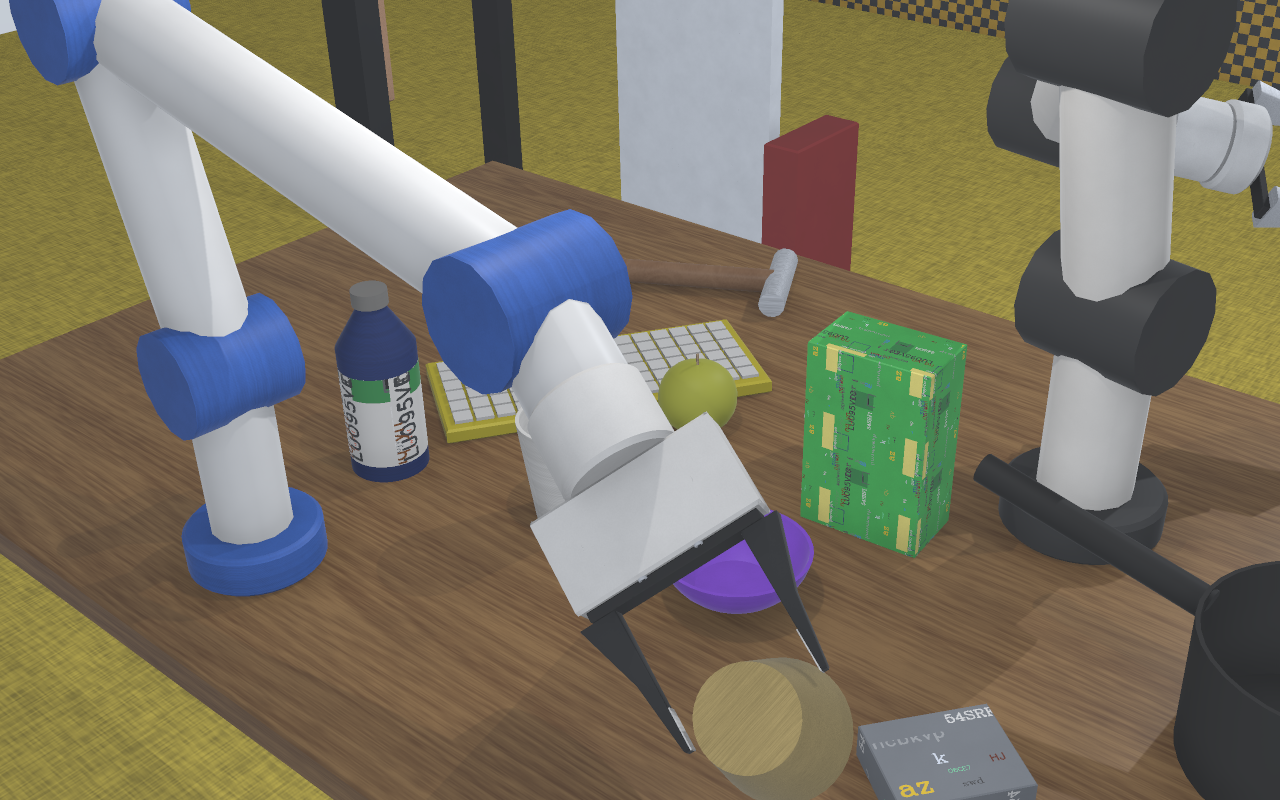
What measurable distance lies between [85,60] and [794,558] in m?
0.598

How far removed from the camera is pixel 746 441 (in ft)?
4.053

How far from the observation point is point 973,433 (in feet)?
4.064

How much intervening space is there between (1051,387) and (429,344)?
62.0cm

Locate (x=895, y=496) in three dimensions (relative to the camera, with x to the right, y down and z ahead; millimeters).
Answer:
(193, 73, 1069)

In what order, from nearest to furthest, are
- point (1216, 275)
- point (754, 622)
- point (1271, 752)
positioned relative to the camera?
point (1271, 752) → point (754, 622) → point (1216, 275)

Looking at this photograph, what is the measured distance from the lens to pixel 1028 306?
1030mm

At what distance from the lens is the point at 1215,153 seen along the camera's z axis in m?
1.139

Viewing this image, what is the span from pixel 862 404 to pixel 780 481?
0.153 metres

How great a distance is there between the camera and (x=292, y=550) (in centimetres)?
105.8

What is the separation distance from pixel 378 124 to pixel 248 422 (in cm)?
131.2

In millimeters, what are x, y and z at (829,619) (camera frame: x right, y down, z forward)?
(137, 159, 1025)

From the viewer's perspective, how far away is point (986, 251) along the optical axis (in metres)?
3.321

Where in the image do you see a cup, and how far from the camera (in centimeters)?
[774, 727], 65.4 centimeters

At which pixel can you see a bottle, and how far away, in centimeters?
(381, 389), 114.7 centimeters

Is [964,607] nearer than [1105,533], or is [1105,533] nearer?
[1105,533]

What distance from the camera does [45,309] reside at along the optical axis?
3164 millimetres

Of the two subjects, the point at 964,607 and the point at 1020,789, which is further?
the point at 964,607

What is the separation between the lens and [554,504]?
111.0 cm
